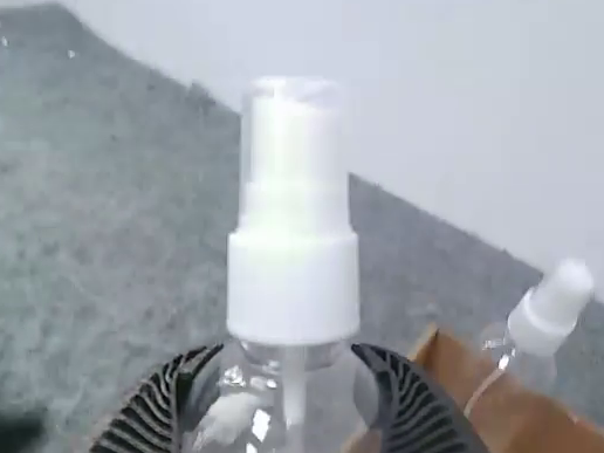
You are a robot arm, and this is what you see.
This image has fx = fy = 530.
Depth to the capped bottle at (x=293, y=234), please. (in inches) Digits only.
4.0
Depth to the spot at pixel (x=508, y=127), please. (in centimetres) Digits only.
51.1
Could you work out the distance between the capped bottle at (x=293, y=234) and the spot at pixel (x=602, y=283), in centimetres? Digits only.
52.4
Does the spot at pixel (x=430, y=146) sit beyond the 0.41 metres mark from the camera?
Yes.
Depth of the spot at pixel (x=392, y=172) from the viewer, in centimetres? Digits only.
61.4
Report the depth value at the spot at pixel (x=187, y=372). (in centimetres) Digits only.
10.8
